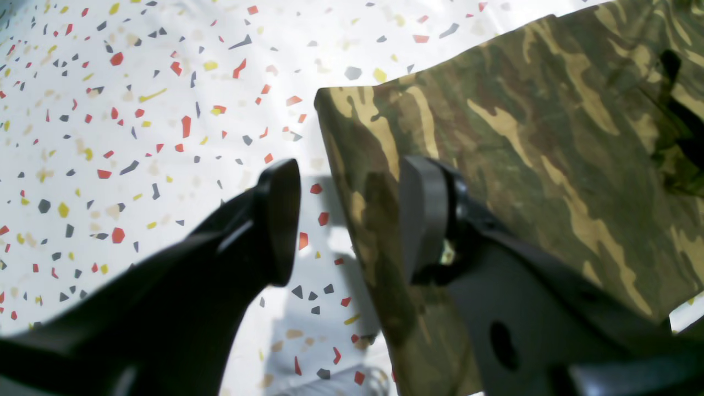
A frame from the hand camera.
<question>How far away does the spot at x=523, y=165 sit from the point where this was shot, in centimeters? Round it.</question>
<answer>19 centimetres</answer>
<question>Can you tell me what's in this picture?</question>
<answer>My black gripper fingers are over a white surface with red, yellow and dark speckles, where a piece of camouflage fabric is lying.</answer>
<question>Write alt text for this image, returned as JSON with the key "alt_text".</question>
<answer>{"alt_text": "Two black gripper fingers above a camouflage cloth lying on a white surface with colorful speckles."}</answer>
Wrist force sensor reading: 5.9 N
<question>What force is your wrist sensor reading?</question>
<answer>5.9 N</answer>
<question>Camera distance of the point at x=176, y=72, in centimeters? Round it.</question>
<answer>27 centimetres</answer>
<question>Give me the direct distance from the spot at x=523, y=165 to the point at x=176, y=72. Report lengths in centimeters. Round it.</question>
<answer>29 centimetres</answer>
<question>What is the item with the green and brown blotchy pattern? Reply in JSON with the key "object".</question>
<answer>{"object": "camouflage-patterned cloth"}</answer>
